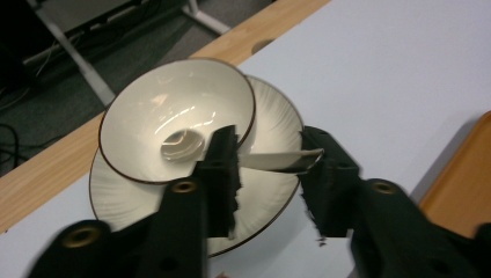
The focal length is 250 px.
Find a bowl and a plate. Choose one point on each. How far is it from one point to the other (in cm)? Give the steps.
Bowl: at (193, 95), depth: about 22.0 cm
Plate: at (125, 199), depth: about 20.5 cm
Gap across the image: about 10.3 cm
Depth gap = 22.0 - 20.5 = 1.5 cm
Distance = sqrt(gap across the image^2 + depth gap^2) = sqrt(10.3^2 + 1.5^2) = 10.4 cm
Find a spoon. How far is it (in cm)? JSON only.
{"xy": [183, 146], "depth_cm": 21.8}
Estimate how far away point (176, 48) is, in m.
1.512
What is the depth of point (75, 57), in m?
1.350
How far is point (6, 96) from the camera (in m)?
1.457
